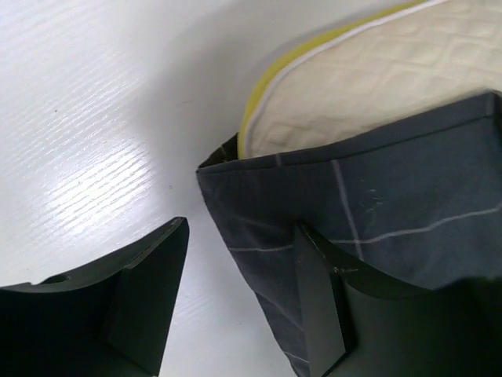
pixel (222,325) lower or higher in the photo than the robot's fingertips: lower
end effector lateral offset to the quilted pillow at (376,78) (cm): right: 6.1
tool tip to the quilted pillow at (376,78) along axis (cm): 4.1
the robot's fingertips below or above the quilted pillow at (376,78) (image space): below
